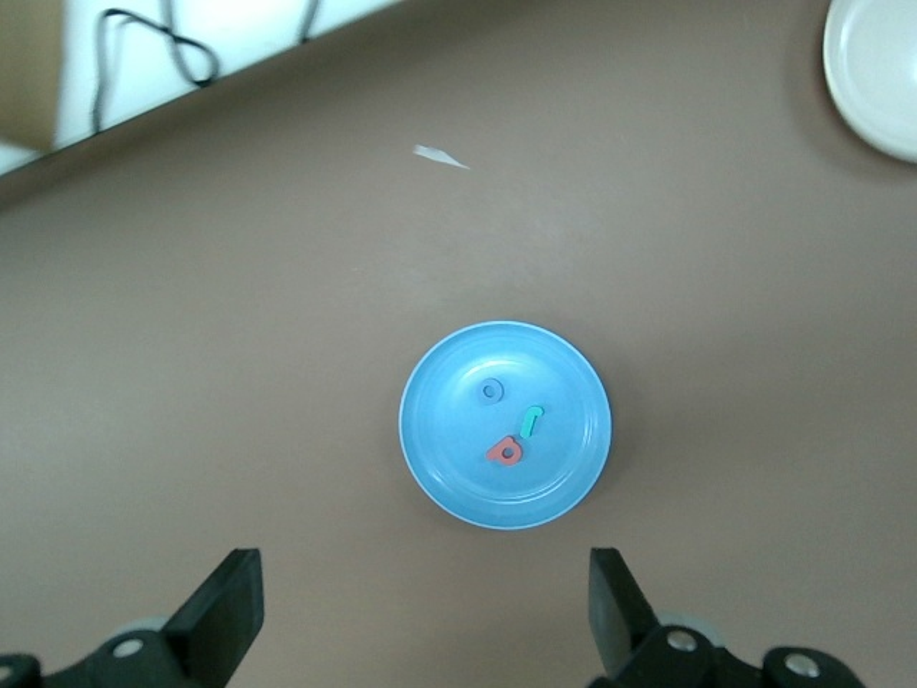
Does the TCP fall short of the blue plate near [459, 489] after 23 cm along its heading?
Yep
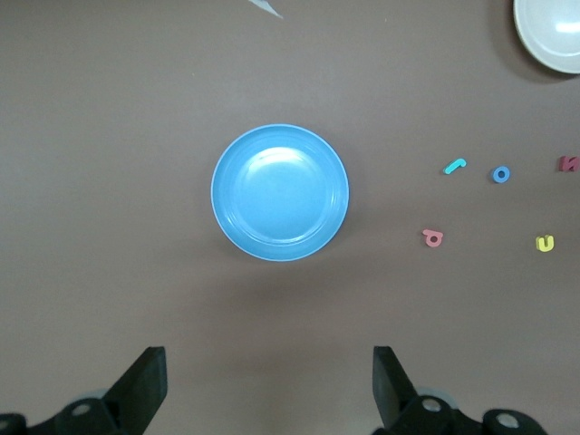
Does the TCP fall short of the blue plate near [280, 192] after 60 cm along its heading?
Nope
